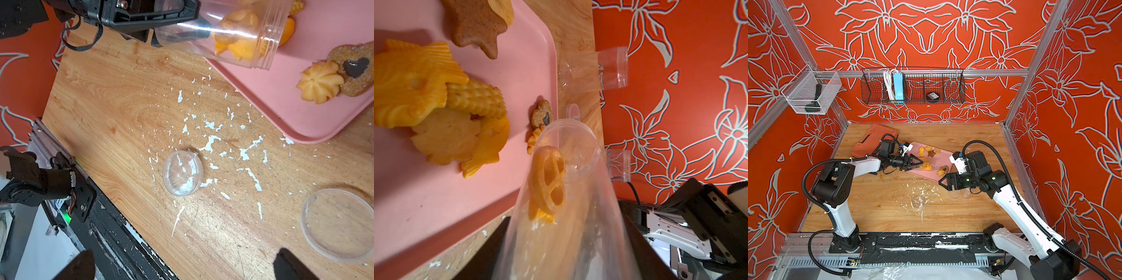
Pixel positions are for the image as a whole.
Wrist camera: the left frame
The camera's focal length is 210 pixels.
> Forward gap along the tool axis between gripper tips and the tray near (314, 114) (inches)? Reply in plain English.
In the gripper's forward direction, the gap from the tips to the tray near (314, 114) measures 6.4 inches.
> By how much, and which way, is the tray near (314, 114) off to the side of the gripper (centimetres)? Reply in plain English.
Relative to the jaws, the side-to-side position of the tray near (314, 114) is 14.4 centimetres to the right.
